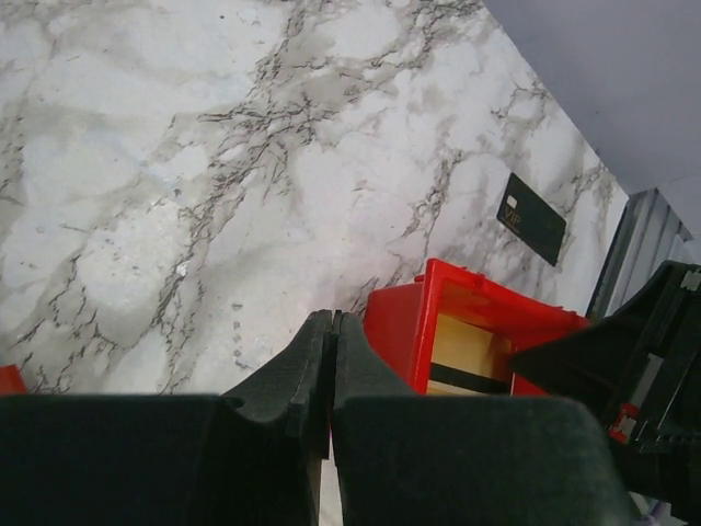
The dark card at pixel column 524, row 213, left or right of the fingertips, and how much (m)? 0.164 m right
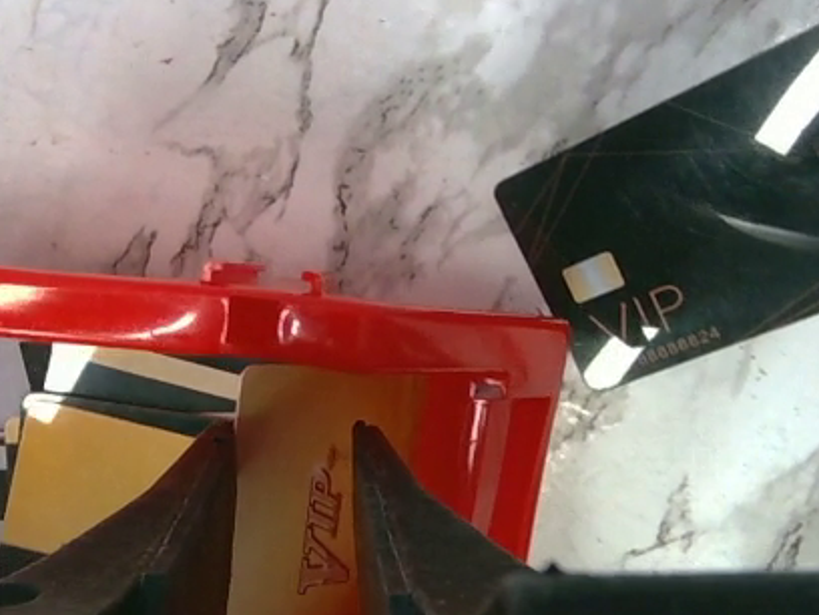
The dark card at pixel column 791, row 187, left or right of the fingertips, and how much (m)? 0.098 m right
